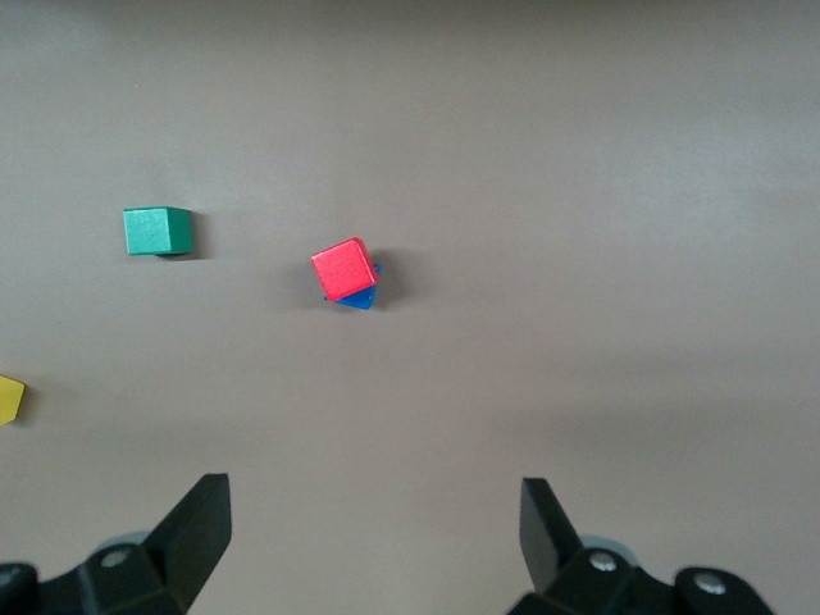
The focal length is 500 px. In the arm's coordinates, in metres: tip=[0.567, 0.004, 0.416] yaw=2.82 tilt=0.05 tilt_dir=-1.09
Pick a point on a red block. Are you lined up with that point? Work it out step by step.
Red block: at (346, 272)
Spot straight below the gripper: (413, 330)
Gap right in the image ~ -0.063 m
Gap up in the image ~ 0.071 m
Image right, in the arm's axes = (cos(yaw), sin(yaw)) = (cos(2.82), sin(2.82)) = (-0.949, 0.316)
Image up, in the arm's axes = (-sin(yaw), cos(yaw)) = (-0.316, -0.949)
Move = gap right * image right + gap up * image up = -0.063 * (-0.949, 0.316) + 0.071 * (-0.316, -0.949) = (0.037, -0.087) m
Goal = tip + move = (0.567, 0.004) + (0.037, -0.087) = (0.604, -0.083) m
Length of the move = sqrt(0.037**2 + (-0.087)**2) = 0.095 m
Lined up (within 0.02 m)? 0.095 >= 0.02, so no
